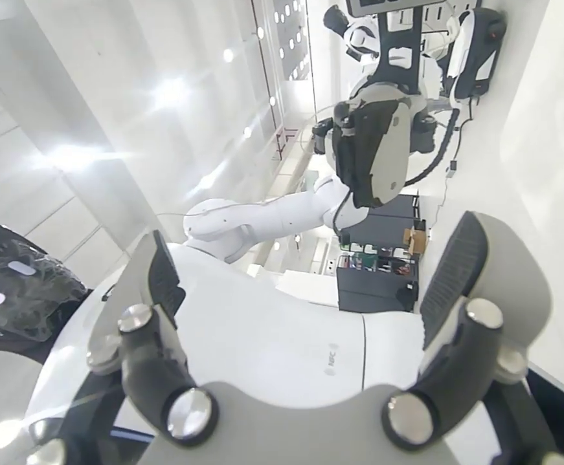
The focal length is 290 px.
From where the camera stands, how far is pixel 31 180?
345.9 cm

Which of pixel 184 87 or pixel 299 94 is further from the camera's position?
pixel 299 94

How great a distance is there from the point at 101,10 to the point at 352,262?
513.5 centimetres

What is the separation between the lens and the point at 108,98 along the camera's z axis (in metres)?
3.918

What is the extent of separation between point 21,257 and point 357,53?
2.784 metres

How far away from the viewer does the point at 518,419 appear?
0.062 m

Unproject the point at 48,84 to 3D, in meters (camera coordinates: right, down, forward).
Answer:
(-2.670, -1.725, 3.416)

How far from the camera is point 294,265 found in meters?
6.164

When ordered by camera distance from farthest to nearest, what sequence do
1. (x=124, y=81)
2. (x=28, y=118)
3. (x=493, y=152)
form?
(x=124, y=81)
(x=28, y=118)
(x=493, y=152)

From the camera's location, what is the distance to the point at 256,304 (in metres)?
0.451

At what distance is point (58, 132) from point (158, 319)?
4592 mm

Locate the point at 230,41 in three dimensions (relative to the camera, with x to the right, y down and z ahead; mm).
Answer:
(-971, -3675, 5310)

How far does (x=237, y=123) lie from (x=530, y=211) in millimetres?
6100

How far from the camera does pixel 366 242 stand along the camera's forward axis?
5.066 meters

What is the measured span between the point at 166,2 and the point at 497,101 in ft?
15.522

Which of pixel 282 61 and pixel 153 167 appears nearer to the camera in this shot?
pixel 153 167

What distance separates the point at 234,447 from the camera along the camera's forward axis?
5.9cm

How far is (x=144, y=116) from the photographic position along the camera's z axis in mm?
4348

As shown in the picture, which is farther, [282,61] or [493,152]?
[282,61]

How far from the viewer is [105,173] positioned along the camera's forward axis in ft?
13.603

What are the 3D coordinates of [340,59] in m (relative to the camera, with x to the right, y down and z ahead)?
(1.280, -3.724, 5.819)

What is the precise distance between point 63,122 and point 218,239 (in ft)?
13.582

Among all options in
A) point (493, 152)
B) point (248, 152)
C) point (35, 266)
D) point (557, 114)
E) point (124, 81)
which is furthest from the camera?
point (248, 152)
